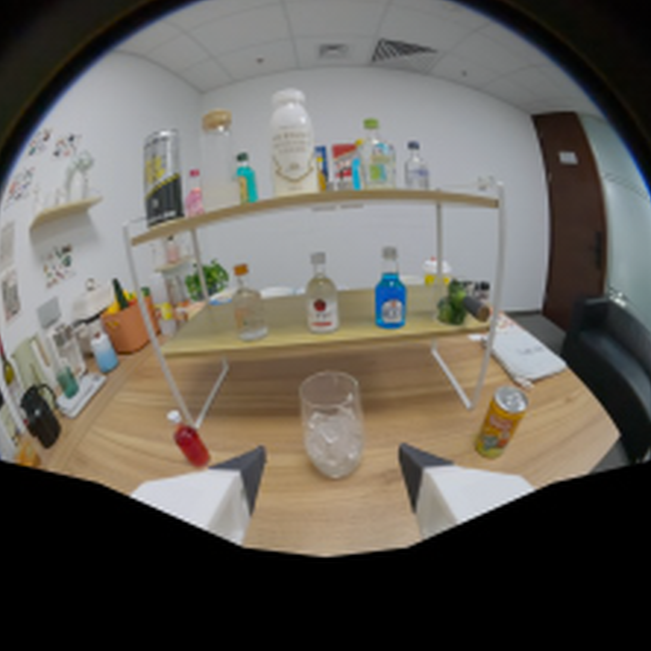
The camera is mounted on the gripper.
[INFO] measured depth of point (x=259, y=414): 16.5 inches
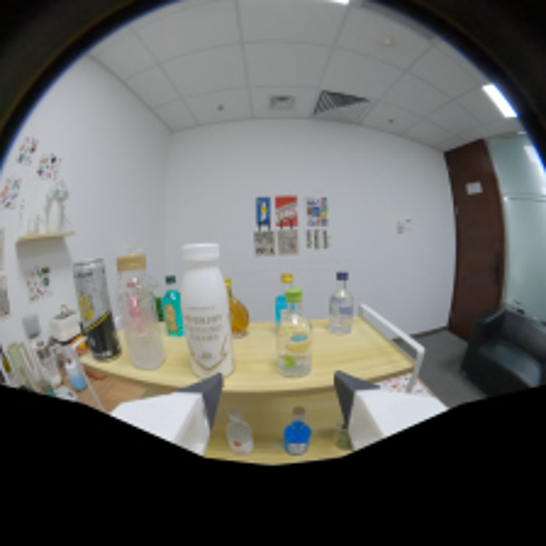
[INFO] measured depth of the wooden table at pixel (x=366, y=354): 9.8 inches
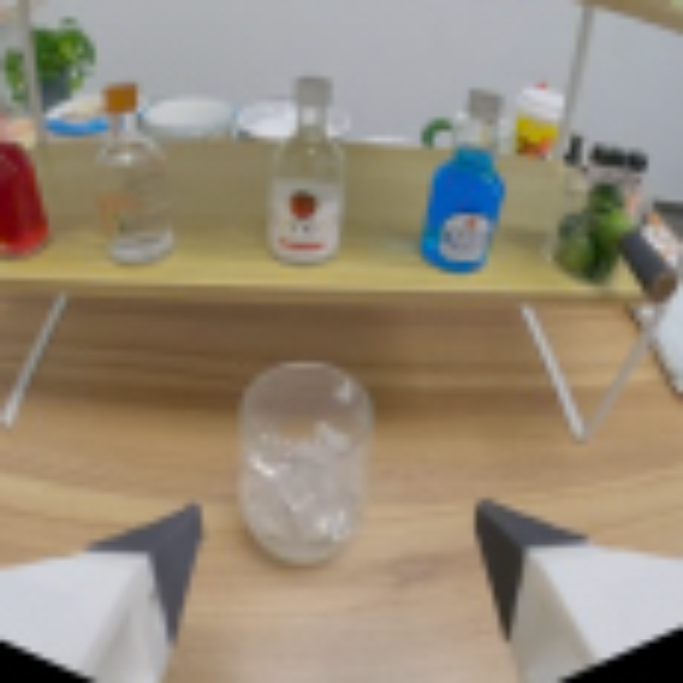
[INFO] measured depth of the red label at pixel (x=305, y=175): 9.5 inches
